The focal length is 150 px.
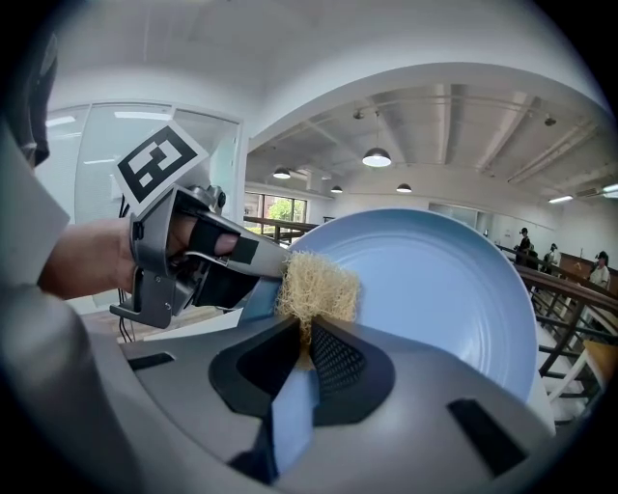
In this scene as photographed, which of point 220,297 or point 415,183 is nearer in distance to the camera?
point 220,297

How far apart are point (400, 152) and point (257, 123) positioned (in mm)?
4849

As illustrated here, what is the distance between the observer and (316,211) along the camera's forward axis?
24.472ft

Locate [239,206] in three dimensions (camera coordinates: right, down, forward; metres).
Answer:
(-0.999, -0.558, 1.985)

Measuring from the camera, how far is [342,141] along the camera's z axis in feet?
13.29

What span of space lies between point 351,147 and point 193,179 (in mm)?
5574

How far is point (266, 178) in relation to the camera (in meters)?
5.10

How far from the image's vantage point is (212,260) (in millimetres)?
99

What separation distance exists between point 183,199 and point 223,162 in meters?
2.47

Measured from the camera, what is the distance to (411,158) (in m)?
4.26

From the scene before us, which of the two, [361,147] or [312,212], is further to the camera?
[312,212]

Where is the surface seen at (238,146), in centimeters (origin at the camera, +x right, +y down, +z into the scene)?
(-99.1, -139.9, 171.1)

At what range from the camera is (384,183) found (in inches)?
220.97

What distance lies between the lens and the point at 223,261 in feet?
0.33

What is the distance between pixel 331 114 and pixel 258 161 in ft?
9.82

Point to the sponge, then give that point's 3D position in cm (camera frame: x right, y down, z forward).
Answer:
(317, 287), at (0.7, 3.3, 11.2)

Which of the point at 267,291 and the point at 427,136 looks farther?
the point at 427,136

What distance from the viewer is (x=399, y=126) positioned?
2.87 metres
